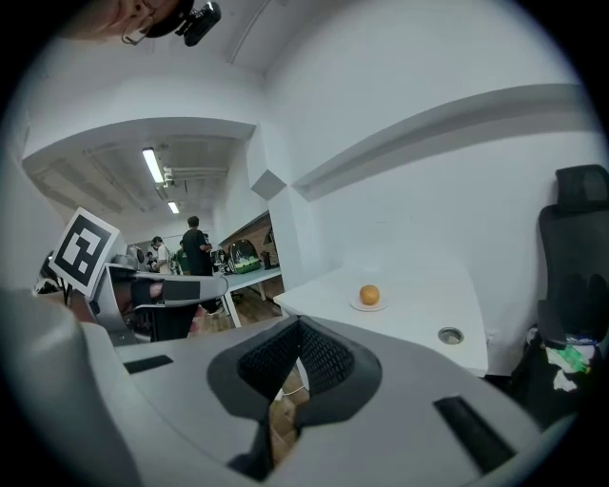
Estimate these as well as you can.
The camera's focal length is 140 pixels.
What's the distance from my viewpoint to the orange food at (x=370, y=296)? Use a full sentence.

The orange food at (x=370, y=296) lies at roughly 459 mm from the camera.

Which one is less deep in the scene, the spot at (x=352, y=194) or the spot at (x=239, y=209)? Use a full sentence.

Depth-wise, of the spot at (x=352, y=194) and the spot at (x=239, y=209), the nearer is the spot at (x=352, y=194).

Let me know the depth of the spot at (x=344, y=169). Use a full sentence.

From the viewpoint of this photo, the spot at (x=344, y=169) is 899 mm away.

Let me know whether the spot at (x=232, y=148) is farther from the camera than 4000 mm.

No

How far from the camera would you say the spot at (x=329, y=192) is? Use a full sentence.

Measured from the camera, the spot at (x=329, y=192) is 1041 mm away.

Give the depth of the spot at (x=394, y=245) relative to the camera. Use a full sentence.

The depth at the spot at (x=394, y=245) is 756 mm.

